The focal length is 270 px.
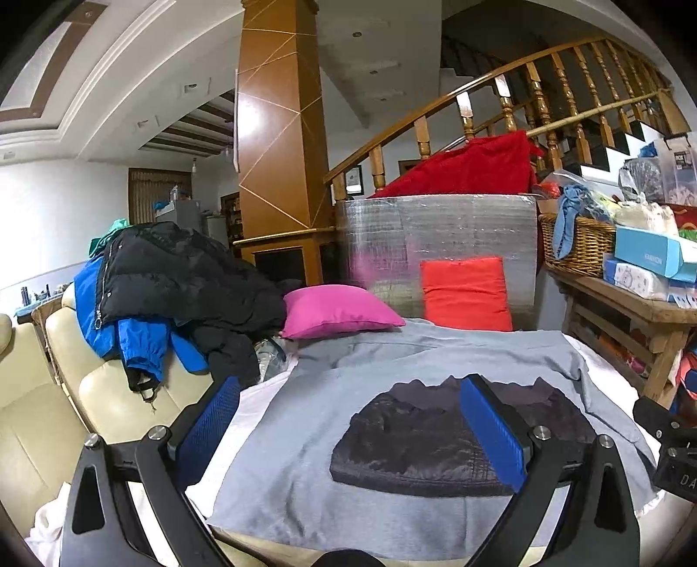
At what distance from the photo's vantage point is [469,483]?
0.313m

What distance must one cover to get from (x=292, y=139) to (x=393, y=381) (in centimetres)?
108.7

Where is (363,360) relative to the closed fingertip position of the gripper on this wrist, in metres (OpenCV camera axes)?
(0.054, 0.167, 0.718)

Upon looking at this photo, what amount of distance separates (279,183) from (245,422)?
997mm

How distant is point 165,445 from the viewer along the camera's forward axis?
0.060 meters

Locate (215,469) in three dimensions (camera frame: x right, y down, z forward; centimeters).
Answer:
(-28.3, 37.1, 43.7)

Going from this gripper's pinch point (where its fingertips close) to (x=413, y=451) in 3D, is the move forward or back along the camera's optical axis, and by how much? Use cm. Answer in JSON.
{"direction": "forward", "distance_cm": 26.0}

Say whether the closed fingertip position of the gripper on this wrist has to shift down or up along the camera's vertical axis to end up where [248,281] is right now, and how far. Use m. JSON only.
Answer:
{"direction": "up", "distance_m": 0.092}

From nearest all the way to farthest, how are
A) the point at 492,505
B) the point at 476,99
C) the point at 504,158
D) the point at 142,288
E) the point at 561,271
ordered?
the point at 492,505 → the point at 142,288 → the point at 561,271 → the point at 504,158 → the point at 476,99

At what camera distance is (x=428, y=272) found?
3.925ft

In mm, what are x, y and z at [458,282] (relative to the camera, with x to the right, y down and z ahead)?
(503, -69, 1123)

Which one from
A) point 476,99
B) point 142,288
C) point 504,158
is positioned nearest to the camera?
point 142,288

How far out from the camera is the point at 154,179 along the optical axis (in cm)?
345.6

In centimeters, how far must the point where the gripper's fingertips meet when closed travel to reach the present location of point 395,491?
36.8

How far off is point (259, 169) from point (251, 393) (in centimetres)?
100.0

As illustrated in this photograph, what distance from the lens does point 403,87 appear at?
9.619ft

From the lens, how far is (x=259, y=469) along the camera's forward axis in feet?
1.427

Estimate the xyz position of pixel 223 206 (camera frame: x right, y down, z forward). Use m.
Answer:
(-2.508, -1.853, 4.771)

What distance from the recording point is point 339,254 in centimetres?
134.2

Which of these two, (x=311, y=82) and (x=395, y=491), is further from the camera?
(x=311, y=82)

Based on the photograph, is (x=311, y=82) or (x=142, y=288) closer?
(x=142, y=288)

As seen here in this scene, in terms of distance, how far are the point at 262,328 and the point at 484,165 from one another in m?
1.204

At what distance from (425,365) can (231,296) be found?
621 mm

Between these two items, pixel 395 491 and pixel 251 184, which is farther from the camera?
pixel 251 184

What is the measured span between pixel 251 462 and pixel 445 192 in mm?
1263

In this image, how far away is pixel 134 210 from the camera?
317.4 cm

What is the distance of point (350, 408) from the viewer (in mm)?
616
